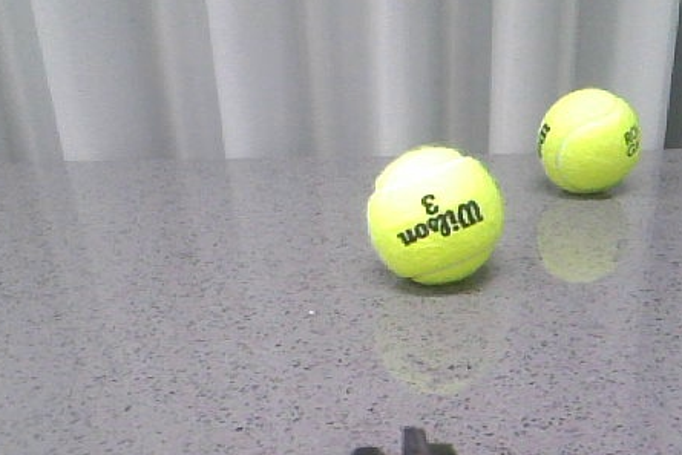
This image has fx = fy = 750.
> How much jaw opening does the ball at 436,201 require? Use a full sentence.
A grasp on the ball at 436,201 requires a jaw opening of about 0.067 metres.
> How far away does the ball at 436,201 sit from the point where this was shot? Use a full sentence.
As far as I can tell, the ball at 436,201 is 0.355 metres from the camera.
